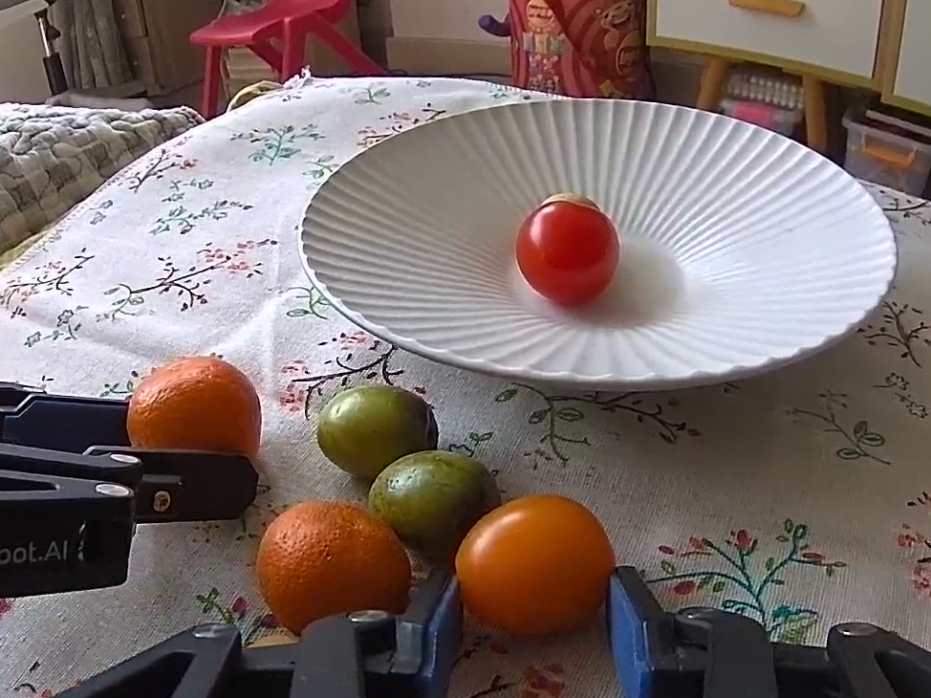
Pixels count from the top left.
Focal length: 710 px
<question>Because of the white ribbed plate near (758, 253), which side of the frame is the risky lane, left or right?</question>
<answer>Right.</answer>
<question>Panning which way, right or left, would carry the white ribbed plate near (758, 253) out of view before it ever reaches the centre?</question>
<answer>Left.</answer>
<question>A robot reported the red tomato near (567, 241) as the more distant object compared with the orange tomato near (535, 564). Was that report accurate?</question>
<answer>Yes.</answer>
